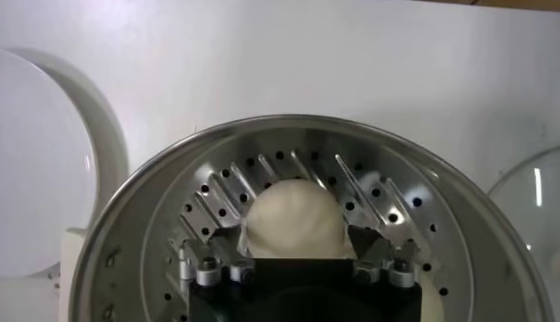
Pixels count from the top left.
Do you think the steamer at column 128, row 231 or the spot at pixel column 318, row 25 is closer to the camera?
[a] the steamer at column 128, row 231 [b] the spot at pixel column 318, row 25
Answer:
a
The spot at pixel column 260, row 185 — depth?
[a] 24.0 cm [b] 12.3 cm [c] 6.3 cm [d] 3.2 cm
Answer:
a
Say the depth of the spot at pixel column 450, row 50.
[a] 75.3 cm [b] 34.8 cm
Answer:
b
